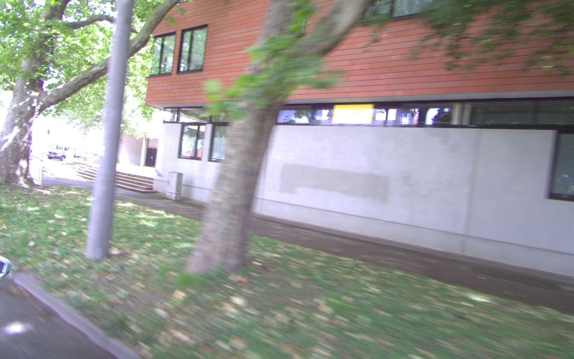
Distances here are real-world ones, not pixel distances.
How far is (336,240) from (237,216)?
508cm

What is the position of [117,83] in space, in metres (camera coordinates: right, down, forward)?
(-2.18, -1.28, 3.77)

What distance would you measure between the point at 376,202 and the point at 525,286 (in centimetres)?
394

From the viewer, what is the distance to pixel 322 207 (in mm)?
9680

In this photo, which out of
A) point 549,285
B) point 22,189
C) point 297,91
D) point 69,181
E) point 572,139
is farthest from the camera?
point 69,181

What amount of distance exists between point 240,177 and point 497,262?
7078mm

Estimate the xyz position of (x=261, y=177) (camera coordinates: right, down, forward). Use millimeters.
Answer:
(-310, -115, 3387)

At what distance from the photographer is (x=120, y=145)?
3856 mm

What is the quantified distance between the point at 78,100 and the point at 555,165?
788 inches

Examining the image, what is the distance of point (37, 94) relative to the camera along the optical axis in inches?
354

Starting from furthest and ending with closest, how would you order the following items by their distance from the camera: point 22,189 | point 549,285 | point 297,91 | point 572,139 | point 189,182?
point 189,182, point 22,189, point 572,139, point 549,285, point 297,91

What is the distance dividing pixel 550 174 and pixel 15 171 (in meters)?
14.2

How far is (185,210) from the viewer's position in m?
10.0

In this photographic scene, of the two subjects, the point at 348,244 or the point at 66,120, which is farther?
the point at 66,120

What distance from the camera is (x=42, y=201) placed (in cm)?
749

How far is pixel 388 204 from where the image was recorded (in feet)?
28.2

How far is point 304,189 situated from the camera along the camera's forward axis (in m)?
10.0

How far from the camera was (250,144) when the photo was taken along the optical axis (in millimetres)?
3292

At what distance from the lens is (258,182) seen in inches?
131

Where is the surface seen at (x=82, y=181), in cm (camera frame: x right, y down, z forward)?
(-1113, -32, 1598)

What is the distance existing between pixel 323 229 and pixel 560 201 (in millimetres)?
5771

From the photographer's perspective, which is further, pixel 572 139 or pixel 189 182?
pixel 189 182

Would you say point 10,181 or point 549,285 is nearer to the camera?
point 549,285
